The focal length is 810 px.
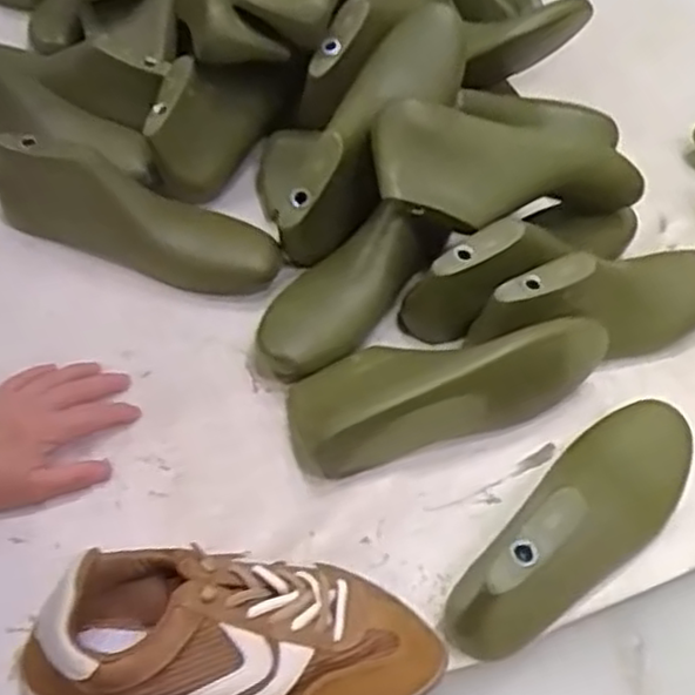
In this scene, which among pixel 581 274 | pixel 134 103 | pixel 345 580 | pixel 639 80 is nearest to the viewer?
pixel 345 580

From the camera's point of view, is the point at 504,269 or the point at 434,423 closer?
the point at 434,423

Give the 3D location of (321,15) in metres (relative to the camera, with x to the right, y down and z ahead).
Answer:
(-0.022, -0.277, 0.682)

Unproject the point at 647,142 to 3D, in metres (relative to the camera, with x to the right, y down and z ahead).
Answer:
(0.323, -0.221, 0.889)

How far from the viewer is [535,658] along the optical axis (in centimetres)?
52.5

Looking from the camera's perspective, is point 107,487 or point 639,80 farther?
point 639,80

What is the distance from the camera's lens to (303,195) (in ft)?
2.124

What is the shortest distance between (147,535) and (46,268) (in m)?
0.271

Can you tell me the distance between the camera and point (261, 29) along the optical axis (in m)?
0.694

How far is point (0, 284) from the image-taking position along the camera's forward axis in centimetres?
66.9

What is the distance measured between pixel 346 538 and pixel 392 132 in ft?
1.039

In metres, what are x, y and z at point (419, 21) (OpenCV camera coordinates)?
(0.063, -0.286, 0.720)

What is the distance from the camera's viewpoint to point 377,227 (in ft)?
2.174

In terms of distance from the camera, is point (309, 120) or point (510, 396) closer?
point (510, 396)

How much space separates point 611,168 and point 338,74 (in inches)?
9.59

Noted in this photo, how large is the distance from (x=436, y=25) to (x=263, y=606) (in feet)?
1.682

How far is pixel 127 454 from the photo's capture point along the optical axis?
22.85 inches

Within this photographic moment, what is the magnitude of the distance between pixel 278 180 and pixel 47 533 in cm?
36.3

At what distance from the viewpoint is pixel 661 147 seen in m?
0.891

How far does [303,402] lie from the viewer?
605 mm

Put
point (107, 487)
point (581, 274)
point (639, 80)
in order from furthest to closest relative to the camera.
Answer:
point (639, 80), point (581, 274), point (107, 487)

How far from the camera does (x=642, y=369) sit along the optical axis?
27.47 inches

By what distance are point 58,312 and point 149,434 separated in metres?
0.143
